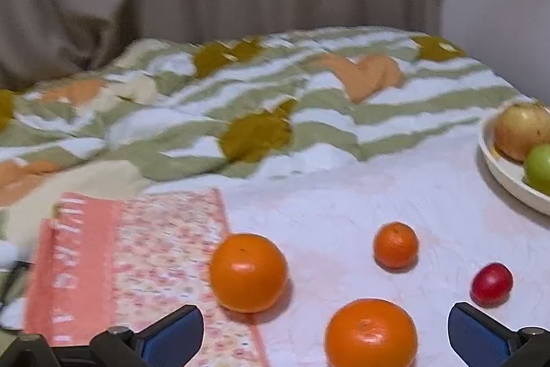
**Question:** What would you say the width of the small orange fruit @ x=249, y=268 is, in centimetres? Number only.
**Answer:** 5.5

